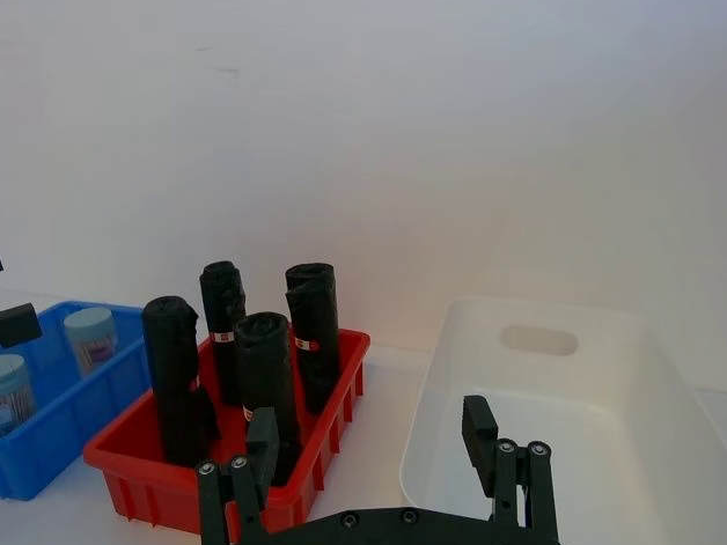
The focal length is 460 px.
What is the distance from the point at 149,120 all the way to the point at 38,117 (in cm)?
18.7

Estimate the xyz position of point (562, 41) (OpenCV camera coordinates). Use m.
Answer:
(0.194, -0.227, 0.445)

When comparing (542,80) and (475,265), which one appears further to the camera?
(475,265)

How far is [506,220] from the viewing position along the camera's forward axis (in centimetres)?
52.2

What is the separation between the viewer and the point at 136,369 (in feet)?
1.623

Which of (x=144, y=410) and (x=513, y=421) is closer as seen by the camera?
(x=144, y=410)

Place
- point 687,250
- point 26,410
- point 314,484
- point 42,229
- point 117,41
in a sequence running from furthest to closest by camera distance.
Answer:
point 42,229 → point 117,41 → point 687,250 → point 26,410 → point 314,484

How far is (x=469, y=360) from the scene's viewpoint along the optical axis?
20.30 inches

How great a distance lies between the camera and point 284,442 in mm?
360

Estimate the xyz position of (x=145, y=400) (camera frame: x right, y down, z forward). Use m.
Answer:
(-0.195, 0.115, 0.403)

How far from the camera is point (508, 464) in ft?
0.457

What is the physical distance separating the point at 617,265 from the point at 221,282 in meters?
0.426

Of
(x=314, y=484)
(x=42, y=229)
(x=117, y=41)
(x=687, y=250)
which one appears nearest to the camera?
(x=314, y=484)

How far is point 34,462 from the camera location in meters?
0.384

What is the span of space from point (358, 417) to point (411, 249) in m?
0.210

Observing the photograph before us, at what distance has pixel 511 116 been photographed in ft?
1.581

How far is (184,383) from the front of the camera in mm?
381

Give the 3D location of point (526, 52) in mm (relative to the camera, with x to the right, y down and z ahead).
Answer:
(163, -221, 457)

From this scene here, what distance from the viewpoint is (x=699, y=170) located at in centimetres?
45.2

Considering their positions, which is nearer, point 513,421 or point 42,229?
point 513,421

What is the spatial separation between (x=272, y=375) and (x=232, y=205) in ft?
1.109

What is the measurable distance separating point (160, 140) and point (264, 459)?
56.7 centimetres

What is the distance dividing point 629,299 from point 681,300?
0.168ft
